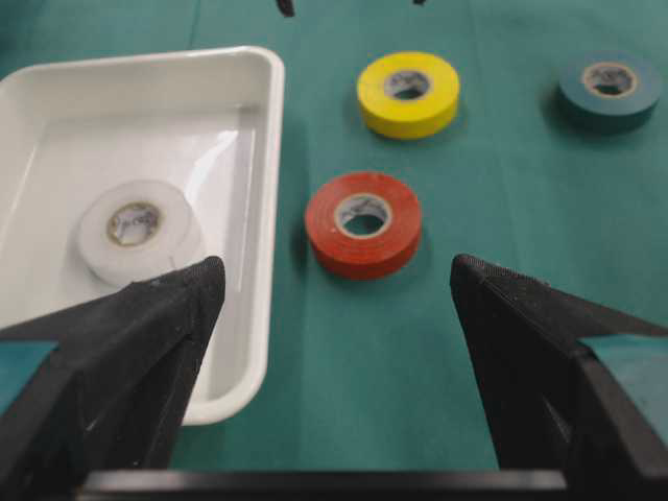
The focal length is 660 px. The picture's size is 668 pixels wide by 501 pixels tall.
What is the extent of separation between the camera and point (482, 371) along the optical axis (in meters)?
0.140

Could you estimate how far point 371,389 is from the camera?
1.230ft

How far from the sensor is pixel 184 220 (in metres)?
0.436

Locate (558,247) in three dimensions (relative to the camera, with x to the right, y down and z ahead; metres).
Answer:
(0.147, 0.002, 0.417)

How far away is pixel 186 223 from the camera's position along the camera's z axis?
0.435m

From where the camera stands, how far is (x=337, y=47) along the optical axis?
1.824 feet

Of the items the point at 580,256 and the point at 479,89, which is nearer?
the point at 580,256

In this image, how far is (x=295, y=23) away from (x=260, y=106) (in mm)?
112

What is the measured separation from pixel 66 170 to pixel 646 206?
41.3cm

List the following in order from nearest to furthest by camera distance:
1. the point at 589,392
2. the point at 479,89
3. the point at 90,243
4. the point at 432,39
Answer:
the point at 589,392 < the point at 90,243 < the point at 479,89 < the point at 432,39

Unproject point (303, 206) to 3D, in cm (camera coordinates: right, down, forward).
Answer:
(-1.6, -2.7, 46.0)

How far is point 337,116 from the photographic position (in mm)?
508

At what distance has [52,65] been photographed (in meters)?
0.508

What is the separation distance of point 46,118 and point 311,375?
1.030 ft

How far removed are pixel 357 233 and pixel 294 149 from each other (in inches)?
3.65

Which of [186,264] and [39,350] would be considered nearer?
[39,350]

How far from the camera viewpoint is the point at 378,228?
0.439 meters

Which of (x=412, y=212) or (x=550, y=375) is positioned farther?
(x=412, y=212)

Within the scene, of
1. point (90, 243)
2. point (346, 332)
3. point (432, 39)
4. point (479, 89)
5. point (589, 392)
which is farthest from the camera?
point (432, 39)

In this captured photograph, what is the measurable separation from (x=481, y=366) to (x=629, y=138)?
384 millimetres

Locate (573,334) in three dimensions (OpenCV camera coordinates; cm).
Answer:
(3.9, 1.4, 10.4)

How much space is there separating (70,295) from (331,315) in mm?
173

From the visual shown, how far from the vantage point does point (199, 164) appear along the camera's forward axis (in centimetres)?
49.2
